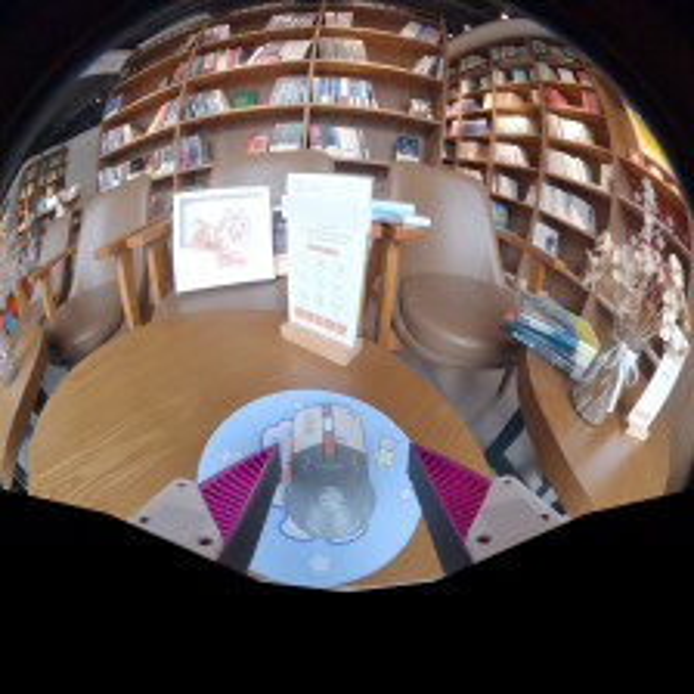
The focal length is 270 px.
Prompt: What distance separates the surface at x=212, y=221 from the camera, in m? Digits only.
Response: 0.633

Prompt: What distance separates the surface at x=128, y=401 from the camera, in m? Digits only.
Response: 0.239

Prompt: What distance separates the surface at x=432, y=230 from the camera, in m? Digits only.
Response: 0.853

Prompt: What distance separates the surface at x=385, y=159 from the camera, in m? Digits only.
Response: 1.606

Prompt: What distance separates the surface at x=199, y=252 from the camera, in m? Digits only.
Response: 0.633

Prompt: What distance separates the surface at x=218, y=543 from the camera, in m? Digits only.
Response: 0.060

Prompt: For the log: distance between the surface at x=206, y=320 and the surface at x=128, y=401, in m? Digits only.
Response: 0.183

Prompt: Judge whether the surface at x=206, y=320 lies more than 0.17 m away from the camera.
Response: Yes.

